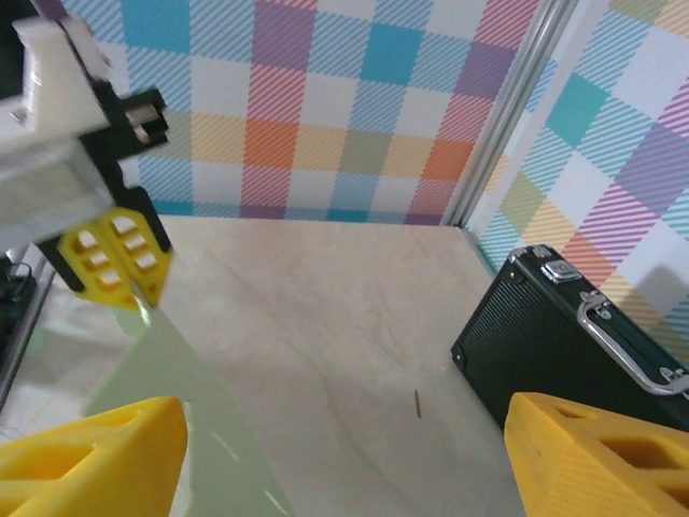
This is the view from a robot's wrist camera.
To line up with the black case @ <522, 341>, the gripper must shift right.
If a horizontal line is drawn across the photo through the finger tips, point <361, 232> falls above it.
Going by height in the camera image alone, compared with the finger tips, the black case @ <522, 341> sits higher.
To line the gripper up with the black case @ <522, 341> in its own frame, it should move 0.202 metres to the right and 0.219 metres down.
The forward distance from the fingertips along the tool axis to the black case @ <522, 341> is 0.316 metres.
